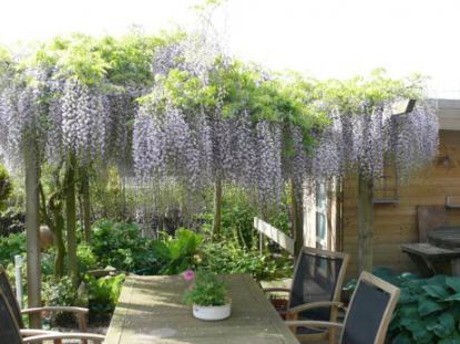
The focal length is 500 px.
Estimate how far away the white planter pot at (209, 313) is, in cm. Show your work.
Endpoints: (192, 312), (231, 312)
Physical size: about 20.6 cm
Size in pixels = 231 - 192 = 39 px
Depth = focal length * physical size / size in pixels = 500 * 20.6 / 39 = 264.1 cm
